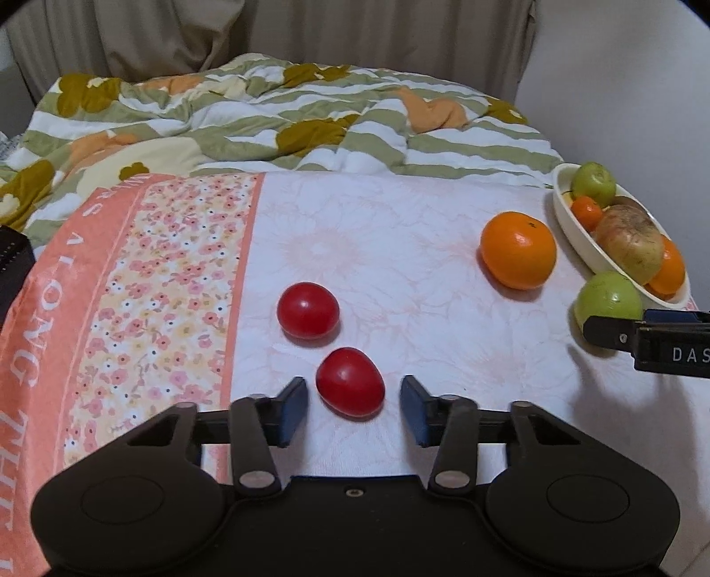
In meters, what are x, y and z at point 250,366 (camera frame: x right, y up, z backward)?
(-0.056, -0.030, -0.171)

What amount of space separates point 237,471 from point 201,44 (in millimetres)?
1358

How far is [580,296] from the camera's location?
19.3cm

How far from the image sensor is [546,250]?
0.194 m

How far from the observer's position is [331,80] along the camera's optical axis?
0.857 meters

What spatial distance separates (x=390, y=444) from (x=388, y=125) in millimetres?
658

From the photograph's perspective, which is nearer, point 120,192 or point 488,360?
point 488,360

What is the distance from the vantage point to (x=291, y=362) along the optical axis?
0.574 feet

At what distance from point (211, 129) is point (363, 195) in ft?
1.939

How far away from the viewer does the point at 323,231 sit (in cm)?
23.1

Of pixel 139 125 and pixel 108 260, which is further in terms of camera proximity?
pixel 139 125

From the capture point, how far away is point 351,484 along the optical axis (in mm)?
62

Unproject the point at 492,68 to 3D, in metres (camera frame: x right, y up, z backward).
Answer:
(0.593, 1.036, -1.043)

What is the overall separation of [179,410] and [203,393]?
0.074m

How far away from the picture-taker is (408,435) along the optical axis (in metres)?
0.159

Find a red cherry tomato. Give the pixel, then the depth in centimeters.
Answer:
(349,382), 14.9 centimeters

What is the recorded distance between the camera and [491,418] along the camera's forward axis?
9.9 centimetres

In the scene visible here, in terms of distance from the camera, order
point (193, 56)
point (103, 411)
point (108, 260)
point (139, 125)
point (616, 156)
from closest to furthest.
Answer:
point (103, 411), point (108, 260), point (139, 125), point (616, 156), point (193, 56)
